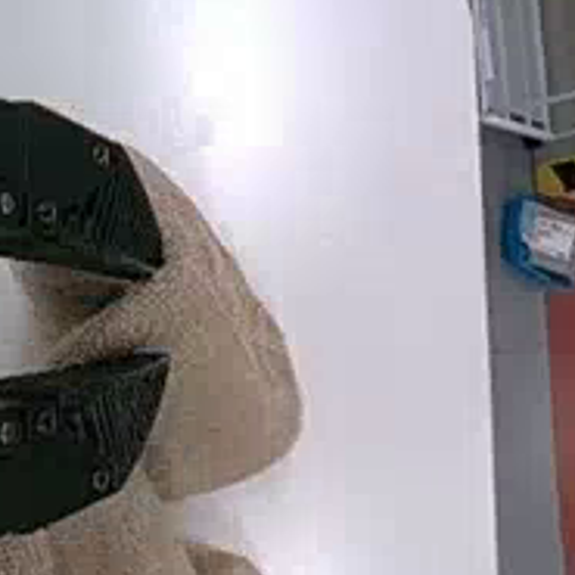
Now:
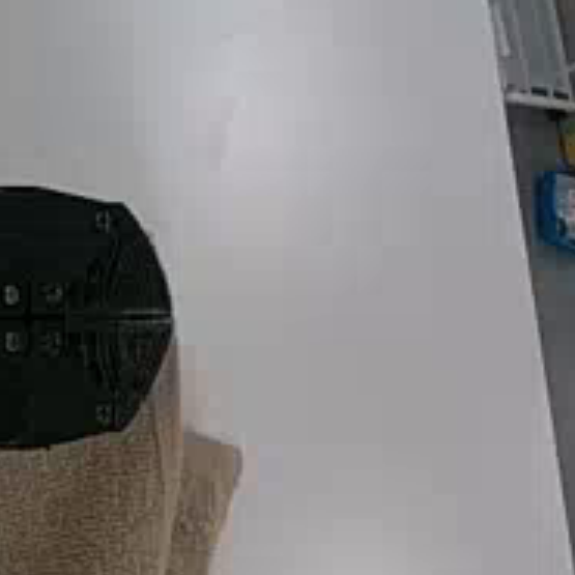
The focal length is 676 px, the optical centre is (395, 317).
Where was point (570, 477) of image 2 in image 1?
[507, 495]
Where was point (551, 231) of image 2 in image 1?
[515, 254]
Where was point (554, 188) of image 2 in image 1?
[522, 212]
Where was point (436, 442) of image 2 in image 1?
[381, 433]
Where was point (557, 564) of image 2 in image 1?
[482, 561]
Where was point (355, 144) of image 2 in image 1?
[335, 145]
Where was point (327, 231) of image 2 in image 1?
[300, 223]
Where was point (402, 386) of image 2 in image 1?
[354, 376]
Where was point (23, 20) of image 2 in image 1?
out of view
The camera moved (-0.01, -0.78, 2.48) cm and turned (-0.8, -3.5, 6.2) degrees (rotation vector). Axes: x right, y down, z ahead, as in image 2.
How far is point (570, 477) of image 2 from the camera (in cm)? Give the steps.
Match in image 1: (507, 495)
Lens distortion: small
Corrected for the turn = (507, 495) rotated by (0.8, 3.5, -6.2) degrees = (568, 472)
Shift in y = 472 - 477 = -5 px, too small to triangulate
Depth ≈ 193.8 cm
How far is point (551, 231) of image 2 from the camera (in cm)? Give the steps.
Match in image 1: (515, 254)
Lens distortion: small
Corrected for the turn = (515, 254) rotated by (0.8, 3.5, -6.2) degrees = (550, 229)
Shift in y = 229 - 231 = -2 px, too small to triangulate
Depth ≈ 195.4 cm
